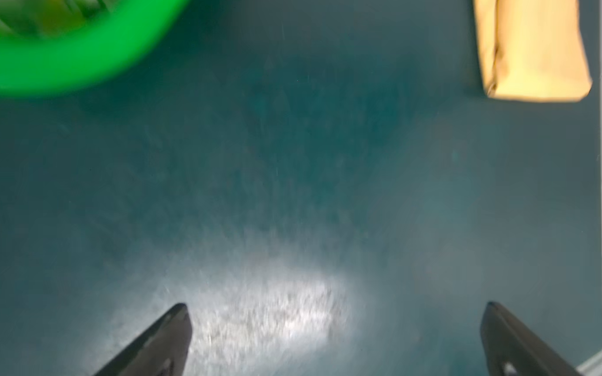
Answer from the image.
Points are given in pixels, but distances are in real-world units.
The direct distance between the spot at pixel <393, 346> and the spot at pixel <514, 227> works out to 22 centimeters.
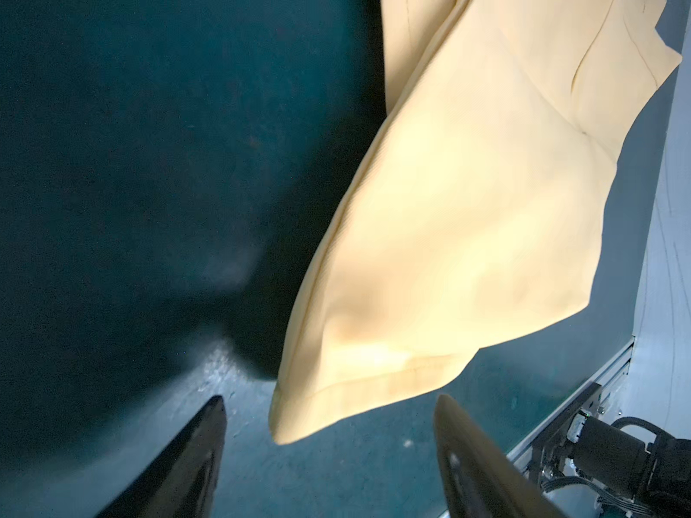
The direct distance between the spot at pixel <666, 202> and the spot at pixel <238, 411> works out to 67 centimeters.
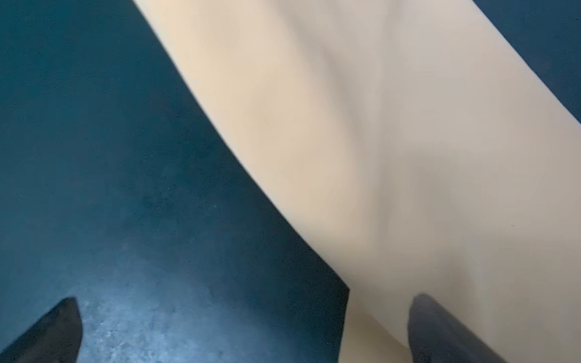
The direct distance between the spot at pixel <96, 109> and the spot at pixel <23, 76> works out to 7 centimeters.
